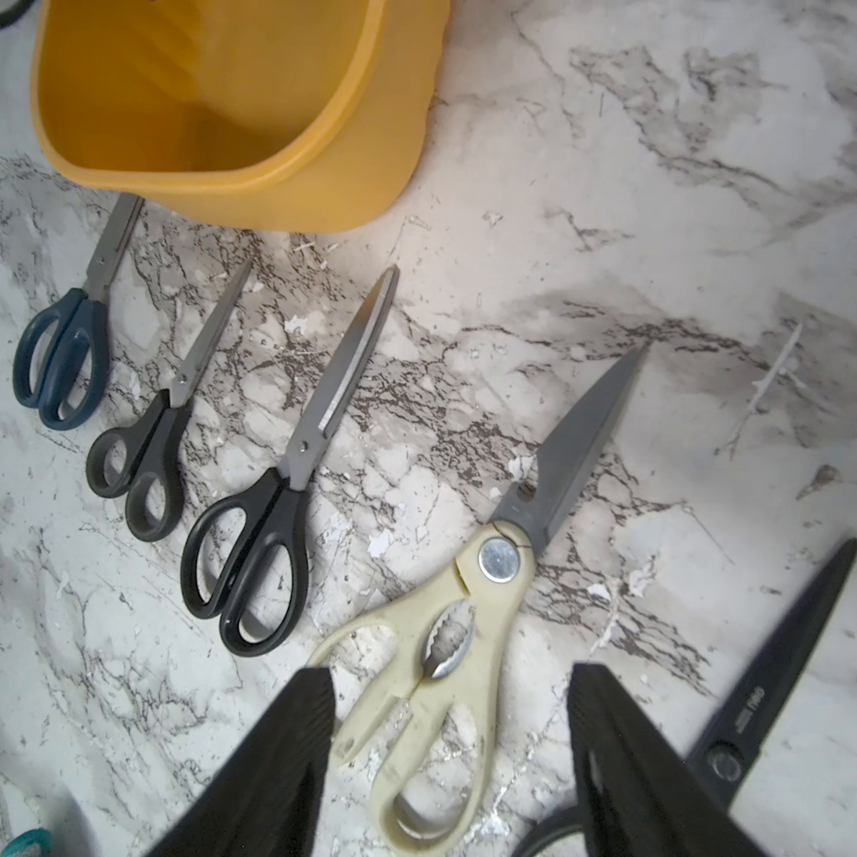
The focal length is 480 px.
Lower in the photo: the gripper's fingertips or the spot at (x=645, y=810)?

the spot at (x=645, y=810)

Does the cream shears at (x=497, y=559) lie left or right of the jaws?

right

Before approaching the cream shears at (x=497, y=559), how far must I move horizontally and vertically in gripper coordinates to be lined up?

right by 2.1 centimetres / down by 2.5 centimetres

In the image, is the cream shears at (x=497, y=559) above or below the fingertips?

above

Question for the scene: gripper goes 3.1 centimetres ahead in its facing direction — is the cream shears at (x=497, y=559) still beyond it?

yep

